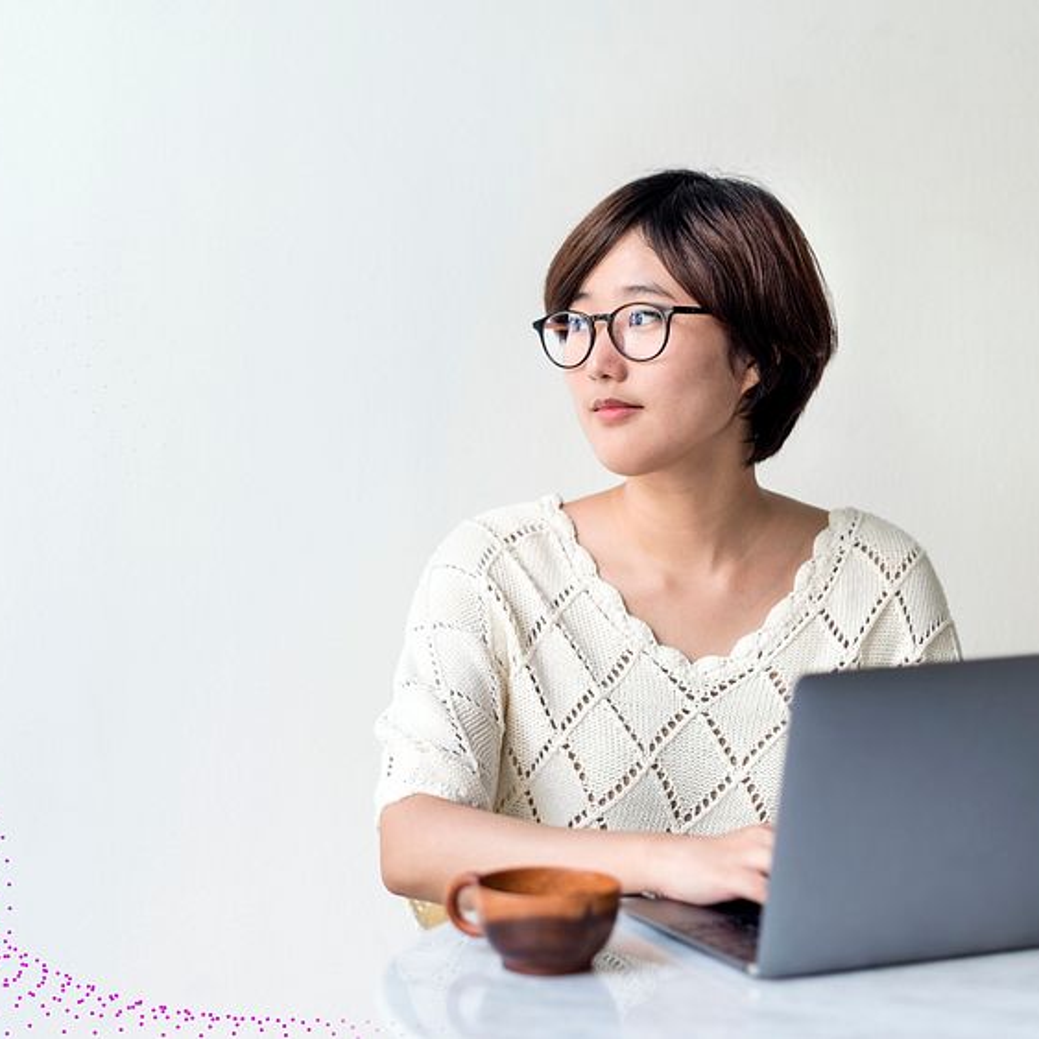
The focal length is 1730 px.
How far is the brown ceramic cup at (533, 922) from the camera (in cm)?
120.3
